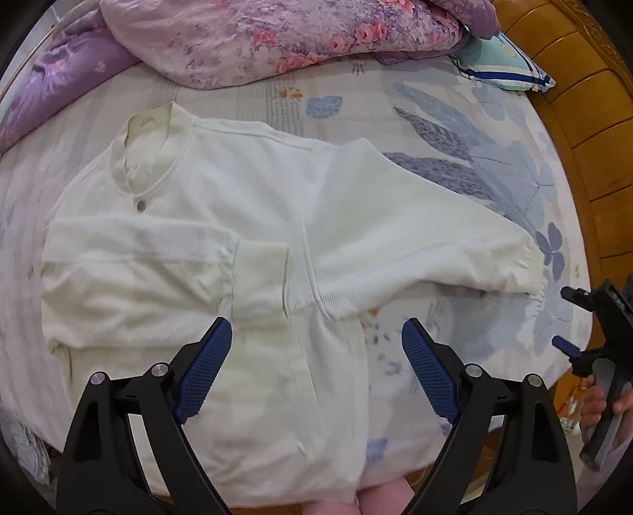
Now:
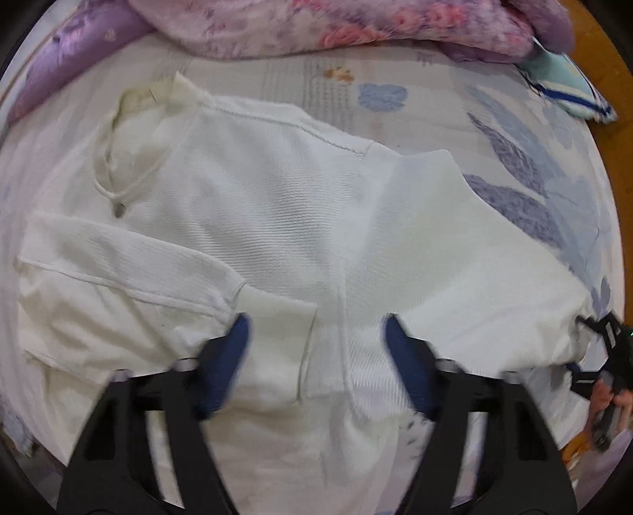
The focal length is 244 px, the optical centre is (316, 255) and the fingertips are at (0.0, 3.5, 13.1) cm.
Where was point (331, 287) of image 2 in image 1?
[297, 233]
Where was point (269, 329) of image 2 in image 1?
[259, 265]
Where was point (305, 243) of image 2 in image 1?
[277, 209]
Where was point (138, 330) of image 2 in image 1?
[165, 286]
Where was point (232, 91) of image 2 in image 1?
[215, 114]
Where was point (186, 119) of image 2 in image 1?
[185, 137]
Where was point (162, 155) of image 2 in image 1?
[173, 163]
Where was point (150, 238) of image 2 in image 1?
[172, 220]
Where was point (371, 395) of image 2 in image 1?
[333, 301]
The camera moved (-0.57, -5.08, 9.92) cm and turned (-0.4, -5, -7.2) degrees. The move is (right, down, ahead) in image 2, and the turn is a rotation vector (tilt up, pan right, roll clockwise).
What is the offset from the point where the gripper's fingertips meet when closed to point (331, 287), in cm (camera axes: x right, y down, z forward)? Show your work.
In image 1: (297, 233)
Lens distortion: small
With the camera's turn undone = (297, 233) rotated by (0.4, 5, 7.2) degrees = (321, 230)
Disparity in y = 230 - 287 = -57 px
Pixels from centre = 230 - 255 = -25 px
Depth = (focal length * move down - pixels from centre * move ahead) / disparity = (244 * (-5.08) - (-25) * 9.92) / (-57) = (-1239.52 - (-248)) / (-57) = -991.52 / (-57) = 17.4 cm
Right of the camera = (x - centre x) * depth / focal length = (331 - 316) * 17.4 / 244 = 1.1 cm
Down from the camera = (y - centre y) * depth / focal length = (287 - 255) * 17.4 / 244 = 2.3 cm
From the fingertips = (right, down, depth) - fingertips = (1.1, 2.3, 17.4) - (0.0, 3.5, 13.1) = (1.1, -1.2, 4.3) cm
Is that point where the fingertips would close? no
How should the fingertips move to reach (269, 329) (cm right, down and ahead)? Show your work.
In image 1: (259, 265)
Lens distortion: small
With the camera's turn undone = (259, 265) rotated by (0.4, 5, 7.2) degrees = (280, 257)
Disparity in y = 257 - 329 = -72 px
Pixels from centre = 257 - 255 = 2 px
Depth = (focal length * move down - pixels from centre * move ahead) / disparity = (244 * (-5.08) - 2 * 9.92) / (-72) = (-1239.52 - 19.84) / (-72) = -1259.36 / (-72) = 17.5 cm
Right of the camera ~ -3.6 cm
Down from the camera ~ 5.6 cm
From the fingertips = (right, down, depth) - fingertips = (-3.6, 5.6, 17.5) - (0.0, 3.5, 13.1) = (-3.6, 2.1, 4.4) cm
Is that point where the fingertips would close? no
